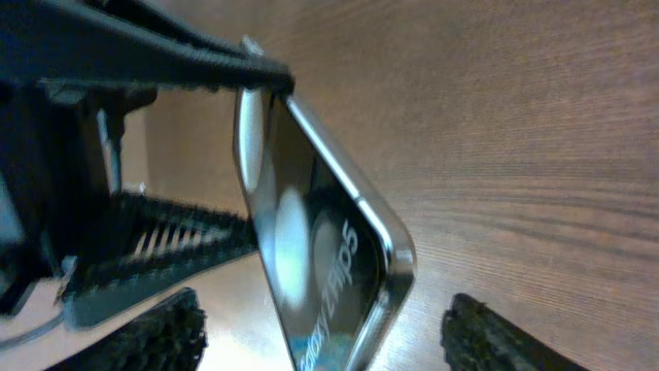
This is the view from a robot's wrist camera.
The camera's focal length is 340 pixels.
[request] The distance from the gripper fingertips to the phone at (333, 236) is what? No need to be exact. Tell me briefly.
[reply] 3 cm from the fingertips.
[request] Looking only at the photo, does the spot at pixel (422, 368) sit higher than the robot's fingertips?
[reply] No.
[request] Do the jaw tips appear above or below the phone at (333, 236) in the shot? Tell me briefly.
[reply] In the shot, the jaw tips are below the phone at (333, 236).
